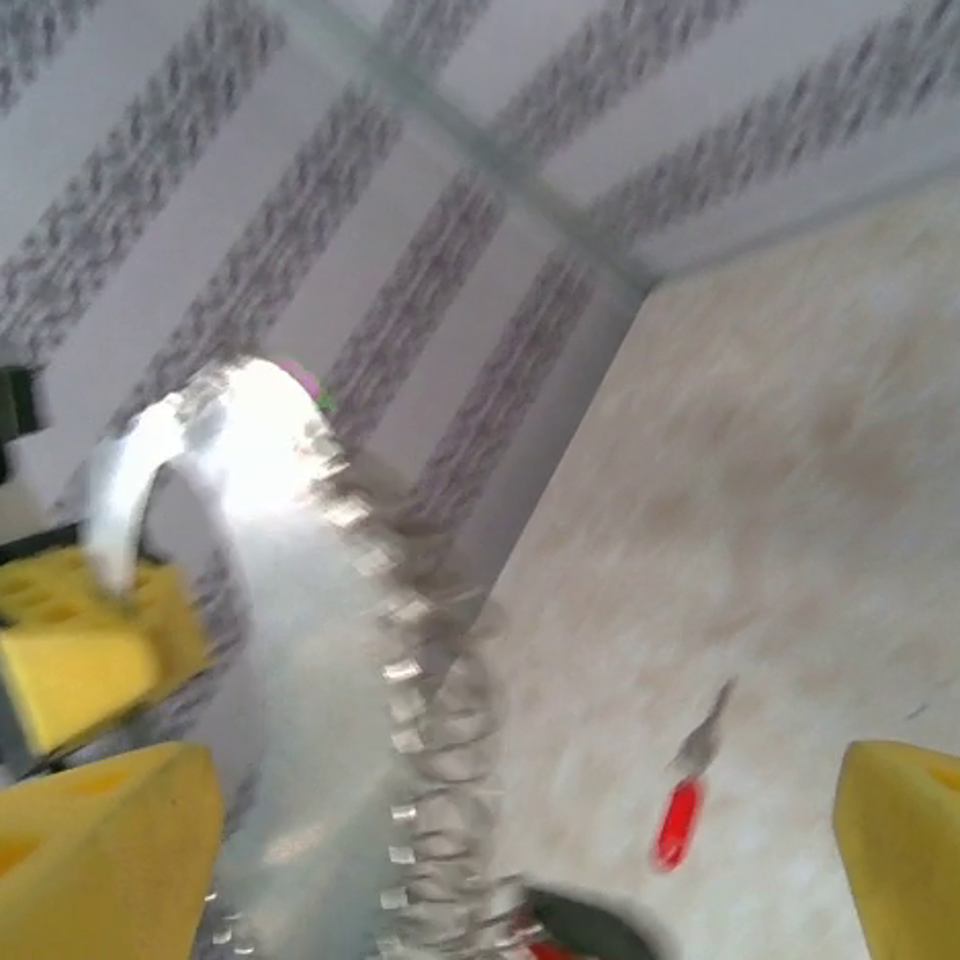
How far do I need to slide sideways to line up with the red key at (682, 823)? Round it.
For the red key at (682, 823): 9 centimetres to the right.
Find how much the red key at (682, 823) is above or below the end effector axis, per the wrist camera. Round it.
Looks like 28 centimetres down.
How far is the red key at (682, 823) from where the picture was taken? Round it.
I'd say 43 centimetres.
